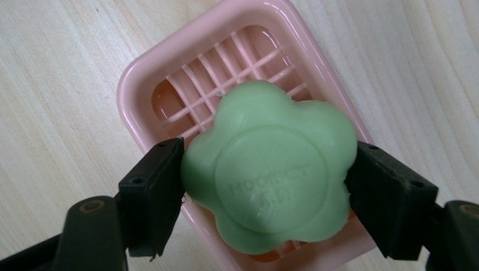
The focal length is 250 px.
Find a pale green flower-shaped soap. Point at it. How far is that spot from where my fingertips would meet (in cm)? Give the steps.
Where the fingertips would meet: at (258, 149), depth ≈ 11.2 cm
Pale green flower-shaped soap: at (267, 164), depth ≈ 6.9 cm
Forward = object depth − fingertip depth = 6.9 − 11.2 = -4.3 cm
Right of the fingertips ≈ -0.1 cm
Down from the fingertips ≈ 0.2 cm
Total distance = √(forward² + right² + down²) = √((-4.3)² + (-0.1)² + 0.2²) = 4.3 cm
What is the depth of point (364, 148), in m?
0.08
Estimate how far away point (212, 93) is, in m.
0.12
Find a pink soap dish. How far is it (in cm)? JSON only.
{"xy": [249, 42], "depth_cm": 11.3}
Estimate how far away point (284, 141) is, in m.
0.07
